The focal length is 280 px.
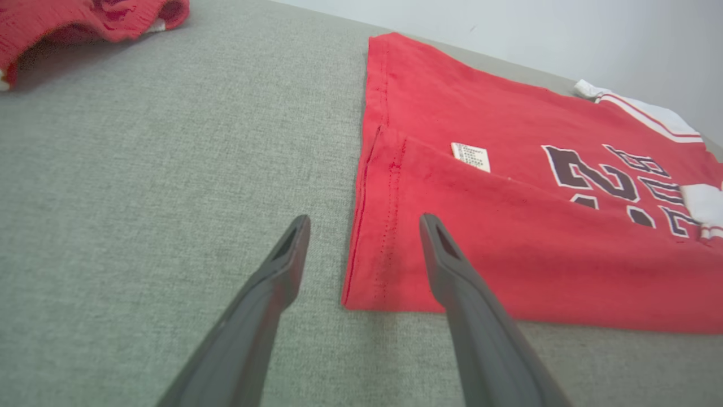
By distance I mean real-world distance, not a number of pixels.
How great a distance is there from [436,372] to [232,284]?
94 mm

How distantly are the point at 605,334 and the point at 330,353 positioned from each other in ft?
0.484

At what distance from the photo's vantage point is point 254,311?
0.068m

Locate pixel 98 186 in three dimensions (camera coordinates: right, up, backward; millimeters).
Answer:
(-124, 13, -122)

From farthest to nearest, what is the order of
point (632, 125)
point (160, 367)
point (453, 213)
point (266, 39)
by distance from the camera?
point (632, 125)
point (266, 39)
point (453, 213)
point (160, 367)

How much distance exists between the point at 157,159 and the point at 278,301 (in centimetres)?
11.4

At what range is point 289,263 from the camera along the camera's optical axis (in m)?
0.083

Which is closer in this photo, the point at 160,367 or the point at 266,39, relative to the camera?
the point at 160,367

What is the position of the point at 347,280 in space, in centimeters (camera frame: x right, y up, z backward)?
(-0.7, -2.9, -12.2)

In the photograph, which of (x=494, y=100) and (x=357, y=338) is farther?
(x=494, y=100)

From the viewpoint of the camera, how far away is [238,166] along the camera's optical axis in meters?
0.144

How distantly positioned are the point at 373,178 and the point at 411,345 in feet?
0.276

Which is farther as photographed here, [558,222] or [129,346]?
[558,222]

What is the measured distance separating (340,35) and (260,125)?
0.177 meters

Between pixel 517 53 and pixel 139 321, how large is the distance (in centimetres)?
71.5

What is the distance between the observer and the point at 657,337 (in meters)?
0.147

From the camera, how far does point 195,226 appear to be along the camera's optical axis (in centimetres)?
12.3

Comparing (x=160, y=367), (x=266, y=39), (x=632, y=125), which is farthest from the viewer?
(x=632, y=125)

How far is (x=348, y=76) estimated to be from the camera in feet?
0.709

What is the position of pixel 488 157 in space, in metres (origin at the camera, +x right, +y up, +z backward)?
(0.087, 0.040, -0.187)

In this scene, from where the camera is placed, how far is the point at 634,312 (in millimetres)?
149

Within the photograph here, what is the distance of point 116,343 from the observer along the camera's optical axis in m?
0.094

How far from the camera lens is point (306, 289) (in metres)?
0.119
